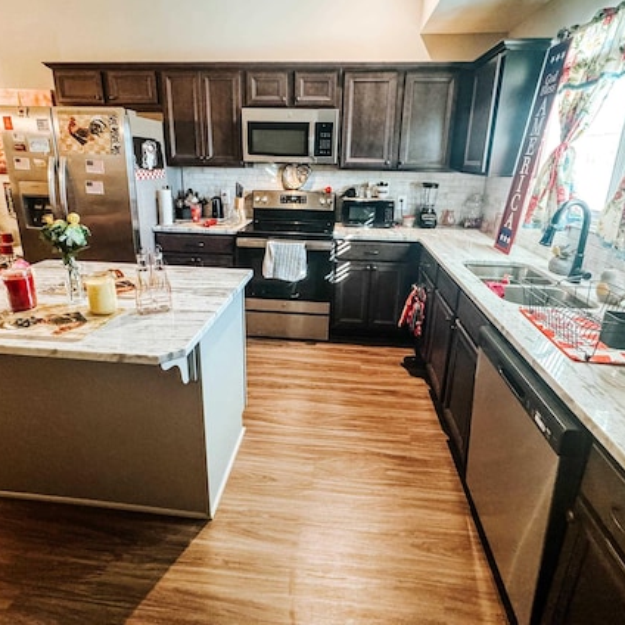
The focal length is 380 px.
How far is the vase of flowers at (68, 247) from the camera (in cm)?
151.3
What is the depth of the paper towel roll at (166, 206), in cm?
341.2
